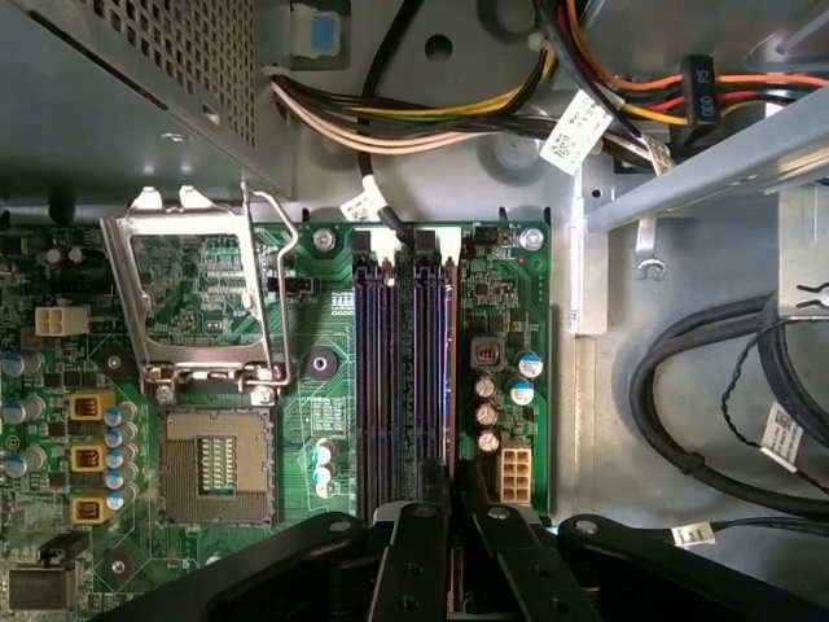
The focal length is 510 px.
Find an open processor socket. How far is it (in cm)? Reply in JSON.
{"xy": [214, 459], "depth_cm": 18.2}
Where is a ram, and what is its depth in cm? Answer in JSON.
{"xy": [452, 390], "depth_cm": 16.5}
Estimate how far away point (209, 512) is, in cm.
18.1
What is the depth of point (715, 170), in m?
0.096
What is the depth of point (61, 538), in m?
0.183
